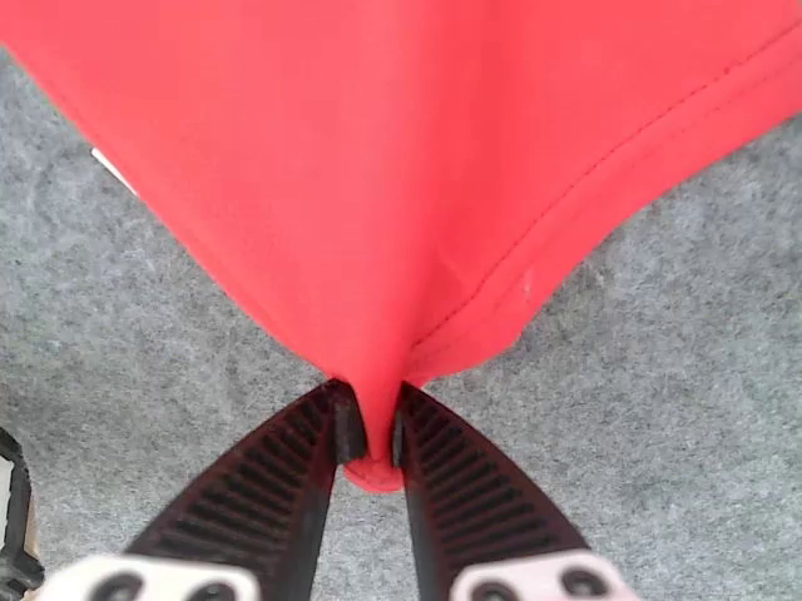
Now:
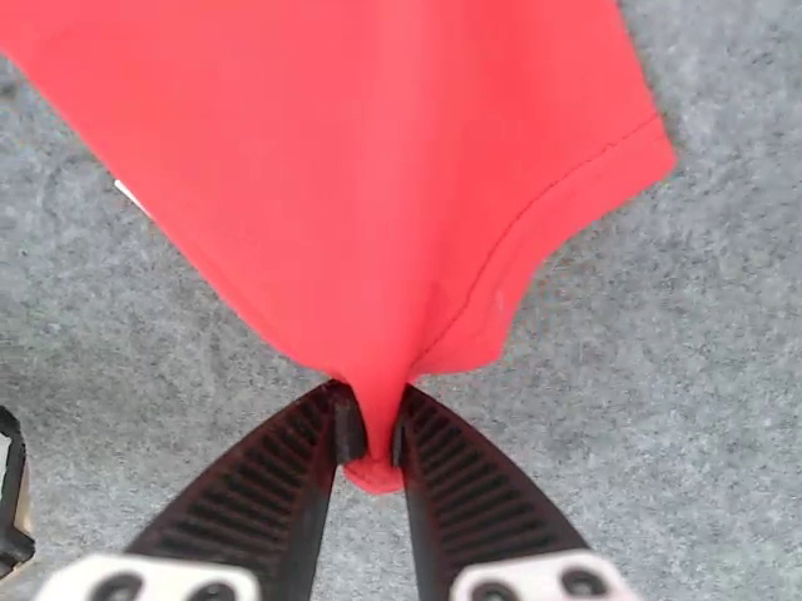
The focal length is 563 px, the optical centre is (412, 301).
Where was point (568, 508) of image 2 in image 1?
[638, 561]
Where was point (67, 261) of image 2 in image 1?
[65, 271]
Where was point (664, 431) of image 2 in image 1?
[762, 478]
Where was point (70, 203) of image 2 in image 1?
[66, 205]
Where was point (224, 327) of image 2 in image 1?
[243, 348]
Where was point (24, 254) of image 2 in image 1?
[17, 263]
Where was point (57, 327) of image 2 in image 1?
[57, 344]
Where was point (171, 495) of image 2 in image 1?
hidden
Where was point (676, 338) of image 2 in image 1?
[785, 371]
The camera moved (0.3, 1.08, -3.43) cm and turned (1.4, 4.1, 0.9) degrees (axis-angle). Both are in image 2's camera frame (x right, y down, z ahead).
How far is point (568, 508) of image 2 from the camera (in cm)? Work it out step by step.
Same point in image 1: (638, 561)
Lens distortion: small
Corrected for the turn = (638, 561) rotated by (-1.4, -4.1, -0.9) degrees = (599, 568)
Disparity in y = 568 - 508 = 60 px
Pixels from centre = 568 - 301 = 267 px
Depth = (focal length * move down - pixels from centre * move ahead) / disparity = (563 * 1.08 - 267 * (-3.43)) / 60 = (608.04 - (-915.81)) / 60 = 1523.85 / 60 = 25.4 cm
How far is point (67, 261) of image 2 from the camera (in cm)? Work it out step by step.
Same point in image 1: (65, 271)
Lens distortion: small
Corrected for the turn = (65, 271) rotated by (-1.4, -4.1, -0.9) degrees = (7, 290)
Disparity in x = 7 - 67 = -60 px
Pixels from centre = 7 - 412 = -405 px
Depth = (focal length * move right - pixels from centre * move ahead) / disparity = (563 * 0.3 - (-405) * (-3.43)) / (-60) = (168.9 - 1389.15) / (-60) = -1220.25 / (-60) = 20.3 cm
